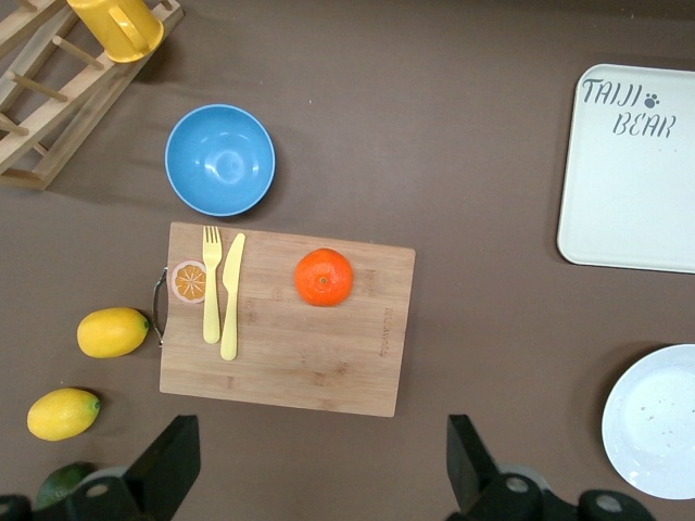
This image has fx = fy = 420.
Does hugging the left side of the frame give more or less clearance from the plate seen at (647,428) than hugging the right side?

More.

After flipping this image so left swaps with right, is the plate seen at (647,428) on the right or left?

Left.

